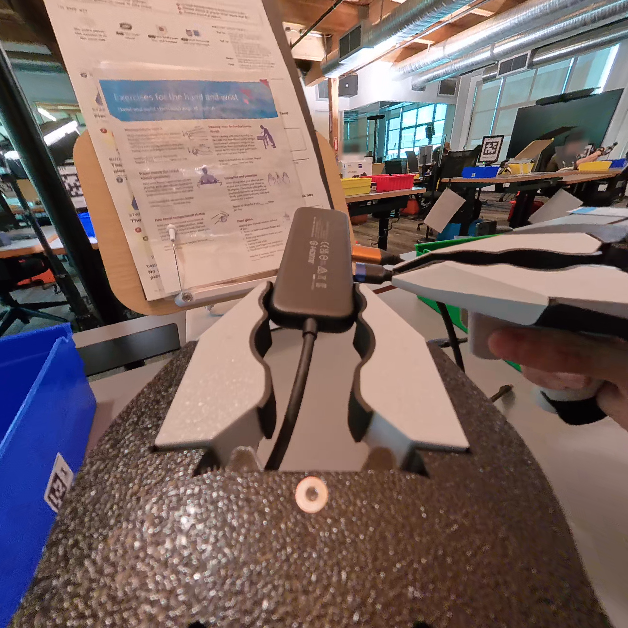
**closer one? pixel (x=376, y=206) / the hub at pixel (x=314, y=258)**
hub at pixel (x=314, y=258)

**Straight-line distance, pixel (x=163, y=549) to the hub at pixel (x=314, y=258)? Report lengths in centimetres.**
12.6

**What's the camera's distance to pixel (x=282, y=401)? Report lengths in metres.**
0.305

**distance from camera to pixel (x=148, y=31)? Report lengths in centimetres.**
34.3

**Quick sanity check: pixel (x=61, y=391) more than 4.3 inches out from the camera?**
Yes.

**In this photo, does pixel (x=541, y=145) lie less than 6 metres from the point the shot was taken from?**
Yes.

